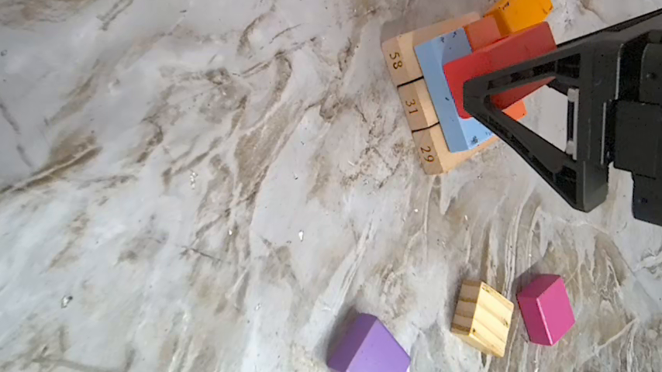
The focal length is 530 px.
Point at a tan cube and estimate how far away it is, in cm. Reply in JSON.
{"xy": [481, 318], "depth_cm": 29.3}
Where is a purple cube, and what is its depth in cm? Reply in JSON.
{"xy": [367, 363], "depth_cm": 24.6}
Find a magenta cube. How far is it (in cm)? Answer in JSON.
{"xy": [546, 308], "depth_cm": 32.4}
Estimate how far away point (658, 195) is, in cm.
19.8
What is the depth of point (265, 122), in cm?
25.4
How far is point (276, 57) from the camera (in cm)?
26.3
